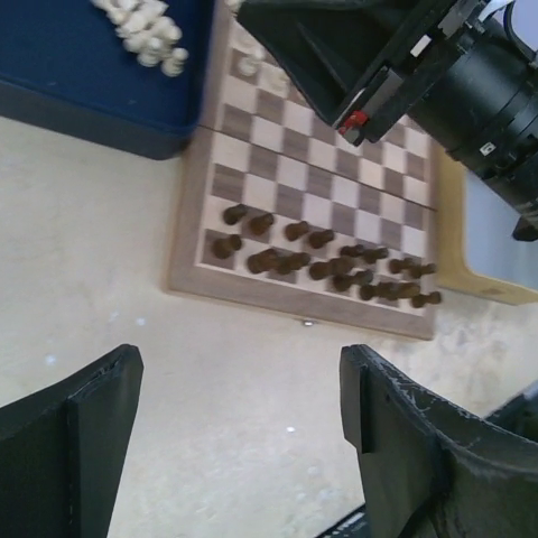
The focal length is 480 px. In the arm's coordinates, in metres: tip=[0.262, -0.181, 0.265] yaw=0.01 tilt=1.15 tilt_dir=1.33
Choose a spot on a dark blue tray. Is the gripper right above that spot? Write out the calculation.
Dark blue tray: pixel (35, 64)
Spot straight below the gripper: (96, 378)
Error right in the picture ≈ -0.071 m
Error up in the picture ≈ 0.239 m
Picture right, in the arm's axes = (cos(yaw), sin(yaw)) = (cos(0.01), sin(0.01)) = (1.000, 0.010)
Picture up, in the arm's axes = (-sin(yaw), cos(yaw)) = (-0.010, 1.000)
Move = error right · picture right + error up · picture up = -0.071 · (1.000, 0.010) + 0.239 · (-0.010, 1.000) = (-0.073, 0.238) m
New position = tip + move = (0.262, -0.181) + (-0.073, 0.238) = (0.189, 0.057) m
Length of the move = √((-0.073)² + 0.238²) = 0.249 m
Lined up (within 0.02 m)? 0.249 ≥ 0.02, so no
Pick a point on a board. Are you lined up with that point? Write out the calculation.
Board: pixel (269, 161)
Spot straight below the gripper: (96, 378)
Error right in the picture ≈ 0.127 m
Error up in the picture ≈ 0.194 m
Picture right, in the arm's axes = (cos(yaw), sin(yaw)) = (cos(0.01), sin(0.01)) = (1.000, 0.010)
Picture up, in the arm's axes = (-sin(yaw), cos(yaw)) = (-0.010, 1.000)
Move = error right · picture right + error up · picture up = 0.127 · (1.000, 0.010) + 0.194 · (-0.010, 1.000) = (0.125, 0.195) m
New position = tip + move = (0.262, -0.181) + (0.125, 0.195) = (0.387, 0.014) m
Length of the move = √(0.125² + 0.195²) = 0.232 m
Lined up (within 0.02 m)? 0.232 ≥ 0.02, so no
